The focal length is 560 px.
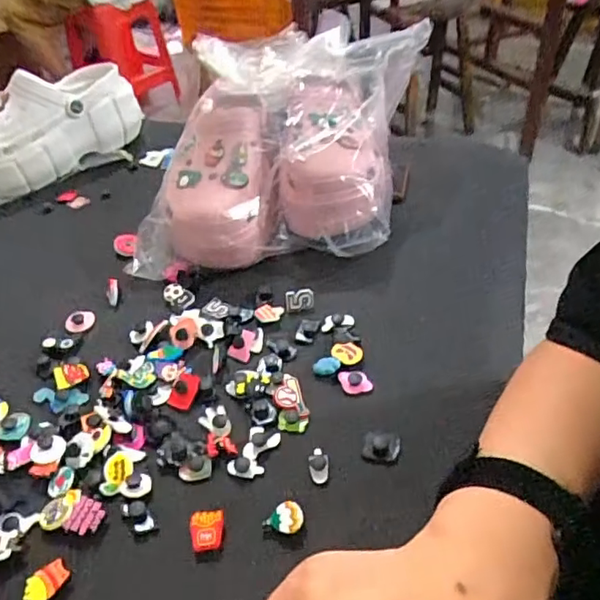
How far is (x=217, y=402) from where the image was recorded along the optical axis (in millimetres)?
452

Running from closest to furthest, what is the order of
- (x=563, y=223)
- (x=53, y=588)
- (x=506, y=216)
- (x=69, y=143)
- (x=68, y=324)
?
(x=53, y=588) < (x=68, y=324) < (x=506, y=216) < (x=69, y=143) < (x=563, y=223)

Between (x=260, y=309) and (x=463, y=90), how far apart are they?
250.3 centimetres

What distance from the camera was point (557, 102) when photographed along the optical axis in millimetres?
2462

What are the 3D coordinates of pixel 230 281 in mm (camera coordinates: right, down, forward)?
(-69, -19, 558)

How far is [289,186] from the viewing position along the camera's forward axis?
55.0cm

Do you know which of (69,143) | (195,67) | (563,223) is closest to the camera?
(69,143)

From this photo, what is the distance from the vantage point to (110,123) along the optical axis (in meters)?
0.756

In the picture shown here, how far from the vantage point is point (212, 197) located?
534mm

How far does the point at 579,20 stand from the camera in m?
2.369

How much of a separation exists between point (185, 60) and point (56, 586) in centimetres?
244.4

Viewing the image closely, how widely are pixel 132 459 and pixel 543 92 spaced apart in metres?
2.382

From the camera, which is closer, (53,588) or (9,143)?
(53,588)

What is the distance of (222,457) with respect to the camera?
413 mm

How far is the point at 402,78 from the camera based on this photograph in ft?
2.249

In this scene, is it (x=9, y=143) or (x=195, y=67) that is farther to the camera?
(x=195, y=67)

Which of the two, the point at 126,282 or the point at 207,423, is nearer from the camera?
the point at 207,423

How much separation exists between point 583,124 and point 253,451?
2.344 meters

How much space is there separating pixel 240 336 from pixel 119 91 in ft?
1.432

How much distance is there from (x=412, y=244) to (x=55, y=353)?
368 mm

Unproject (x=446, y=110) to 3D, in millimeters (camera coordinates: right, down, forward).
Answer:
(710, -919, 2720)

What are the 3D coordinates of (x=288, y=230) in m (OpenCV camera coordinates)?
(-0.012, -0.071, 0.572)

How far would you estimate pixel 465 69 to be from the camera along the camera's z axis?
264.6cm
